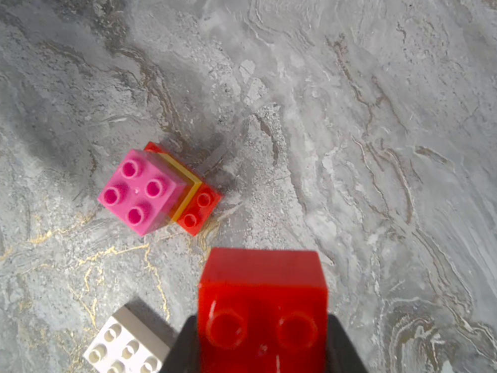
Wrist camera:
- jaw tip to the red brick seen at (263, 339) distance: 0.6 inches
